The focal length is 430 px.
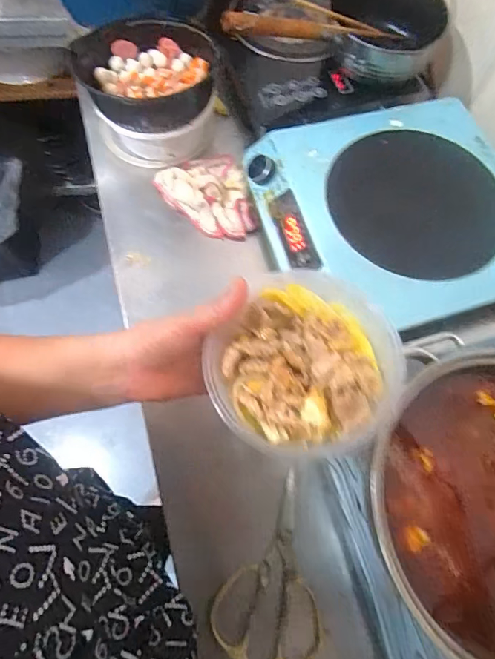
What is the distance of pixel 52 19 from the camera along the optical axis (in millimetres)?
766

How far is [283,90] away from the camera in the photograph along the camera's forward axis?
0.606 m

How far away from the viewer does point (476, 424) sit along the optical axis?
38.2 cm

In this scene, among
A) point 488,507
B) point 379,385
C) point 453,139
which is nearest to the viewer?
point 379,385

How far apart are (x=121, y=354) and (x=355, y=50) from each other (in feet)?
1.810

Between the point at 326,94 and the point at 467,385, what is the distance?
48.0 centimetres

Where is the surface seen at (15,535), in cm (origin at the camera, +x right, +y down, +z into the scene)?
(-11.5, 9.9, 24.5)

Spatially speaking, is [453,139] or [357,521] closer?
[357,521]

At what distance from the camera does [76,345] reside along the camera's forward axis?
0.339 metres

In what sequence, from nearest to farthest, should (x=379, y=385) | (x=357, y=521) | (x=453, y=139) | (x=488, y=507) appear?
(x=379, y=385) → (x=488, y=507) → (x=357, y=521) → (x=453, y=139)

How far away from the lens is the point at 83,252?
1.409 metres

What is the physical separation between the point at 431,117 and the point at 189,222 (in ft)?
1.290

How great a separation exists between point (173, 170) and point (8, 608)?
52.8 cm

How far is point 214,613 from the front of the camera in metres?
0.457

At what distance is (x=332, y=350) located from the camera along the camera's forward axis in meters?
0.329

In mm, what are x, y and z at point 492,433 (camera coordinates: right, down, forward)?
(222, 86, 378)

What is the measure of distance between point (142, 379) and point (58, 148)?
1144 millimetres

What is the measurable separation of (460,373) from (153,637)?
0.319m

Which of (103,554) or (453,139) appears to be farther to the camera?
(453,139)

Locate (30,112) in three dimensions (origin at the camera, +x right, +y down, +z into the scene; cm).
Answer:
(-56.7, -59.9, 111.4)

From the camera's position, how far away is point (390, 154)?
0.569 metres

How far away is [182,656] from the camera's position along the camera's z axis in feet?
1.088

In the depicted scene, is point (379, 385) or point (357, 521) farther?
point (357, 521)
